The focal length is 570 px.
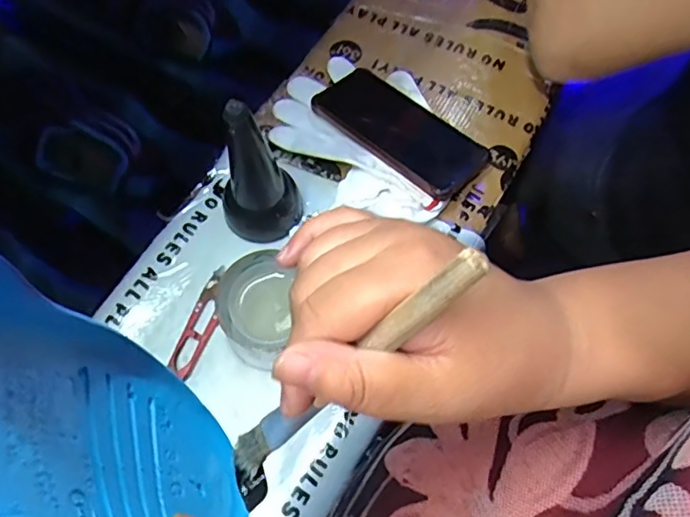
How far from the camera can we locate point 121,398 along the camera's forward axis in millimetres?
211

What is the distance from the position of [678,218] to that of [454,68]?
13.31 inches

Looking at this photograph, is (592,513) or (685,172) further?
(685,172)

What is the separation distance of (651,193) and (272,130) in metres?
0.474

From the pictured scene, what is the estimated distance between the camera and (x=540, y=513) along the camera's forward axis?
0.239 m

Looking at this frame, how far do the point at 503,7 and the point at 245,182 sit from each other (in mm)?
416

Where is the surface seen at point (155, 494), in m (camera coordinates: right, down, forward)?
(-0.070, 0.087, 0.208)

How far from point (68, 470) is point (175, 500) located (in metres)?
0.065

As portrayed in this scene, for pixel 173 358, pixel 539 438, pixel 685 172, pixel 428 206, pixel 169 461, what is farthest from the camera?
pixel 685 172

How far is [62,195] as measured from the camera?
0.577m

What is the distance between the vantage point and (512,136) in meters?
0.575

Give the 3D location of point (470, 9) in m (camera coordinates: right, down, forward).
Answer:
(0.144, -0.287, 0.652)

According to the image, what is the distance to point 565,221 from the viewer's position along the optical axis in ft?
2.466

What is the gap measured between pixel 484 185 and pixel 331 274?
1.216ft

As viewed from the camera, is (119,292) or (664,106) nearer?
(119,292)

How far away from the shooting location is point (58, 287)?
0.534m

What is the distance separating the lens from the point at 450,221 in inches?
20.67

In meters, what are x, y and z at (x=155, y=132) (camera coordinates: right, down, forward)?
(-0.205, -0.137, 0.614)

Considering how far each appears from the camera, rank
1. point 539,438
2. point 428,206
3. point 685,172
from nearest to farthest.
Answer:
point 539,438 < point 428,206 < point 685,172

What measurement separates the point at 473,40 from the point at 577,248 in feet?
1.027

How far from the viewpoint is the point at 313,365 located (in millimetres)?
190

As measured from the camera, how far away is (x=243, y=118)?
39.1 centimetres

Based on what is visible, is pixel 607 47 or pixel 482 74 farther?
pixel 482 74
